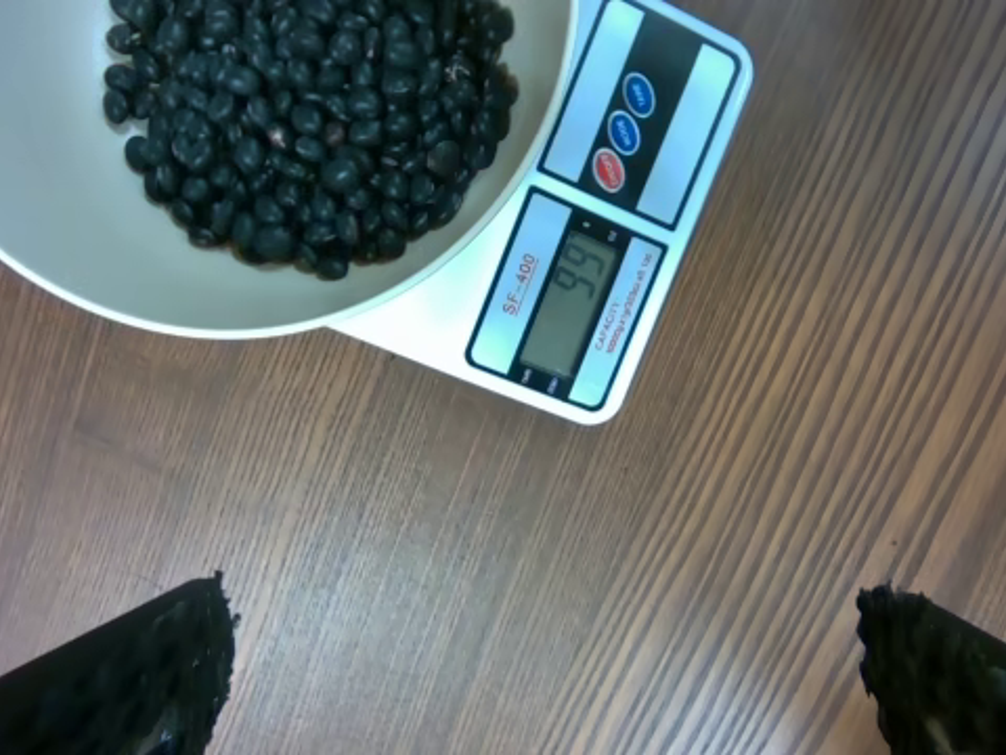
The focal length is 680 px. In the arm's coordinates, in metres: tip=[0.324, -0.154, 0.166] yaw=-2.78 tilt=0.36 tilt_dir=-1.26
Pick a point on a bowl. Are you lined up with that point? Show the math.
Bowl: at (17, 250)
Spot straight below the gripper: (552, 423)
Error right in the picture ~ -0.129 m
Error up in the picture ~ 0.057 m
Picture right, in the arm's axes = (cos(yaw), sin(yaw)) = (cos(-2.78), sin(-2.78)) = (-0.935, -0.354)
Picture up, in the arm's axes = (-sin(yaw), cos(yaw)) = (0.354, -0.935)
Move = error right * picture right + error up * picture up = -0.129 * (-0.935, -0.354) + 0.057 * (0.354, -0.935) = (0.141, -0.008) m
Target = tip + move = (0.324, -0.154) + (0.141, -0.008) = (0.465, -0.162) m
Distance to move = sqrt(0.141**2 + (-0.008)**2) = 0.141 m
Lined up (within 0.02 m)? 0.141 >= 0.02, so no
